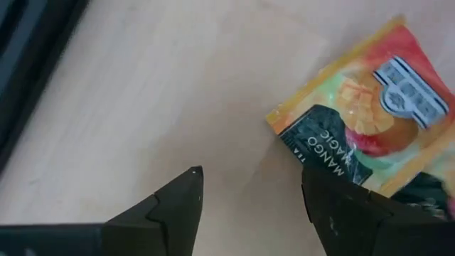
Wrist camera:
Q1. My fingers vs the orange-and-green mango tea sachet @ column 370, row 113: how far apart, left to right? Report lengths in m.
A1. Close to 0.051 metres to the right.

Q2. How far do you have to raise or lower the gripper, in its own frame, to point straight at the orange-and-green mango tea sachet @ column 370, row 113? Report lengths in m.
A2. Offset is 0.028 metres up.

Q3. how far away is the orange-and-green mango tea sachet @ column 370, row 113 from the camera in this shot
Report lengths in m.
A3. Estimated at 0.100 metres.

